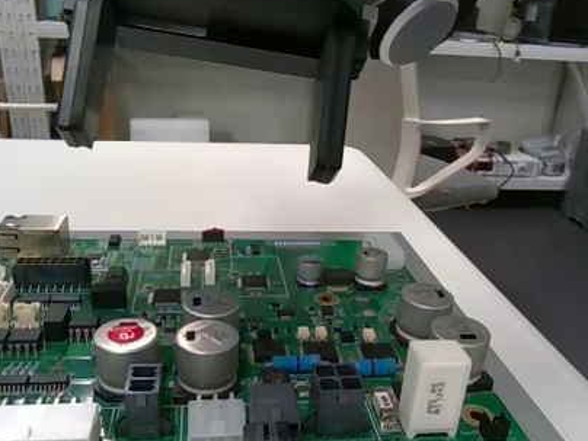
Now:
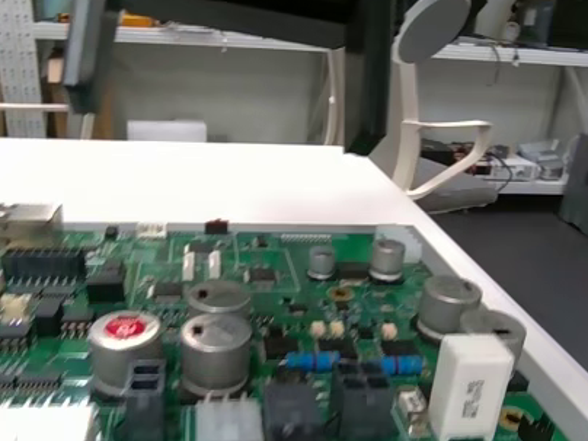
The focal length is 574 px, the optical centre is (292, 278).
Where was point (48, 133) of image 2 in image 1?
[52, 131]
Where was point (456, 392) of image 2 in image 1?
[420, 392]
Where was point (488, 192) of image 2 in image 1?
[489, 189]
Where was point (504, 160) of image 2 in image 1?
[506, 156]
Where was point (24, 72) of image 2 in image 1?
[27, 70]
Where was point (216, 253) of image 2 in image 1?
[211, 261]
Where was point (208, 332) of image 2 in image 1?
[200, 338]
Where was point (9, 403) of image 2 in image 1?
[22, 401]
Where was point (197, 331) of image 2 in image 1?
[190, 336]
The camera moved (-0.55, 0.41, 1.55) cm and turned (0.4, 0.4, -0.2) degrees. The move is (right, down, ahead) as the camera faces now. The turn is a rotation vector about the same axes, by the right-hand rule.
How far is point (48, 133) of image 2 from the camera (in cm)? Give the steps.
In image 1: (52, 131)
Lens distortion: small
With the camera's turn undone = (52, 131) rotated by (-0.4, -0.4, 0.2) degrees = (48, 134)
Parallax in y = 134 - 133 = 1 px, too small to triangulate
Estimated depth ≈ 249.1 cm
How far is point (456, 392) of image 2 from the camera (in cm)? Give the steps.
In image 1: (420, 392)
Lens distortion: small
With the camera's turn undone = (420, 392) rotated by (-0.4, -0.4, 0.2) degrees = (416, 396)
Parallax in x = 416 - 456 = -40 px
Pixels from centre = 416 - 292 = 124 px
Depth = (focal length * move right - pixels from centre * move ahead) / parallax = (574 * (-0.55) - 124 * 1.55) / (-40) = (-315.7 - 192.2) / (-40) = -507.9 / (-40) = 12.7 cm
